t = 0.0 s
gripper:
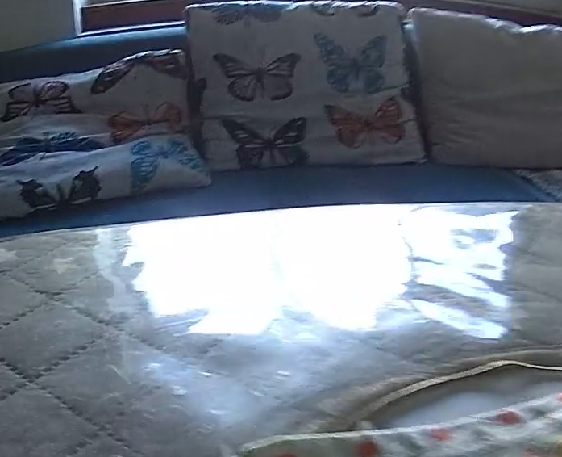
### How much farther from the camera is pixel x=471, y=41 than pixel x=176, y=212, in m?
0.34 metres

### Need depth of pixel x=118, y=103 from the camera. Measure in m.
1.53 metres

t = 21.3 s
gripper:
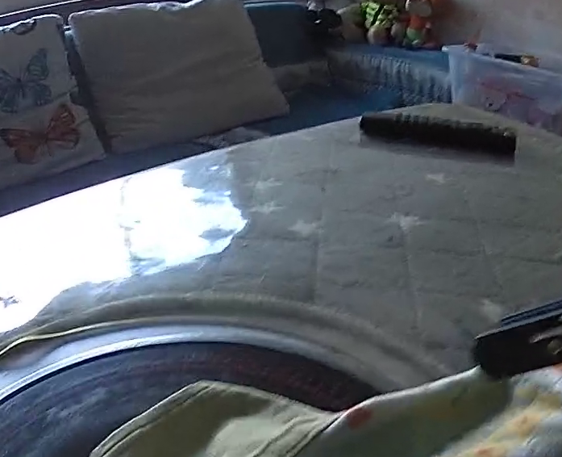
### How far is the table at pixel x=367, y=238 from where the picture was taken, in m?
0.39 metres

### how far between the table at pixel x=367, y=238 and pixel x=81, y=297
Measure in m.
0.19 metres

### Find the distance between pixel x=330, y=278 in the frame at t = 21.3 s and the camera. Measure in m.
0.35 metres

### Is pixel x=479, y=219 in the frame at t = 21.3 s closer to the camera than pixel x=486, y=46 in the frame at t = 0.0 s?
Yes

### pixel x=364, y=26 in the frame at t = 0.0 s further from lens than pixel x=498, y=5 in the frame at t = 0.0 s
No

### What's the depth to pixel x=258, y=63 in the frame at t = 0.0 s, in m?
1.57 metres

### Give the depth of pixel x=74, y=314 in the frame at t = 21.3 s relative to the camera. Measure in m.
0.32 metres

